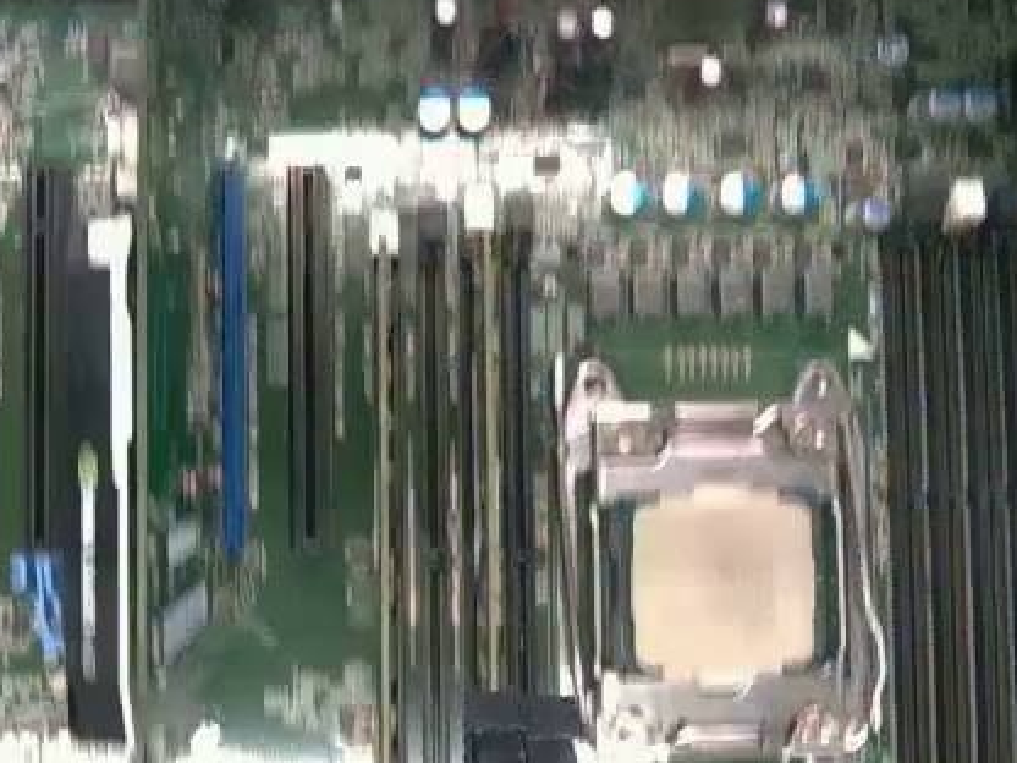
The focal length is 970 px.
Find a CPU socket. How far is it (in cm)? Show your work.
Location: (722, 632)
Endpoints: (723, 402), (723, 759)
Apparent size = 759 − 402 = 357 px
Physical size ≈ 8.4 cm
Distance from the camera = focal length × physical size / apparent size = 970 × 8.4 / 357 = 22.8 cm
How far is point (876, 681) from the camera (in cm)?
22.9
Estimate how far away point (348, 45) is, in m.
0.236
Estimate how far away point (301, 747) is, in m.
0.228
